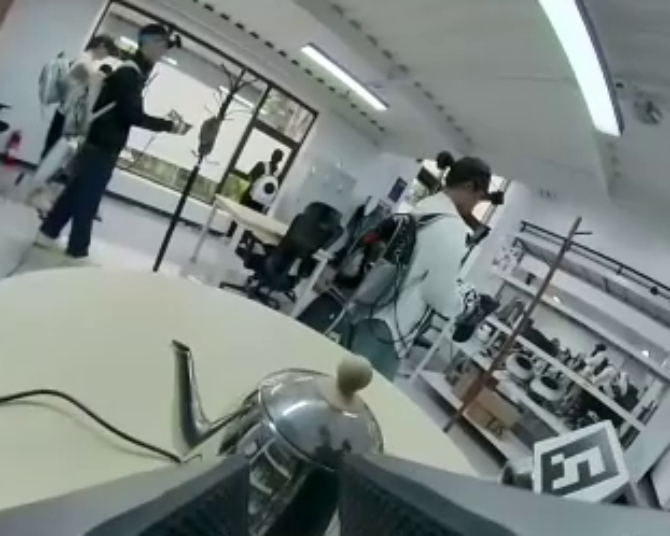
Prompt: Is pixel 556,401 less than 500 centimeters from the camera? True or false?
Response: True

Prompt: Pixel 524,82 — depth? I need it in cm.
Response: 252.9

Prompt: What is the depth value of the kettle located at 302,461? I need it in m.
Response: 0.166

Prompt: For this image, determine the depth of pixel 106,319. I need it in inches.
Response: 18.3

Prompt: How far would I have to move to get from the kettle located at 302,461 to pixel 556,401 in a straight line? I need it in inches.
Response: 131.6

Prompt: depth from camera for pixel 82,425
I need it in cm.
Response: 27.2

